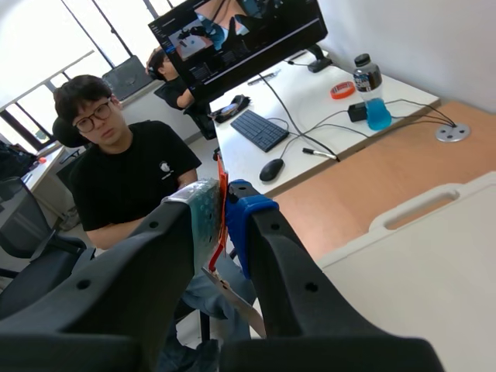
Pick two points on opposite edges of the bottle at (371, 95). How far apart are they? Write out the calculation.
Real size ≈ 22.6 cm
Edges: (361, 54), (380, 129)
Apparent size = sqrt((380 - 361)^2 + (129 - 54)^2) = 77 px
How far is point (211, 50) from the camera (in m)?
1.18
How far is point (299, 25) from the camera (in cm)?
116.9
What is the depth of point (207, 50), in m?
1.18
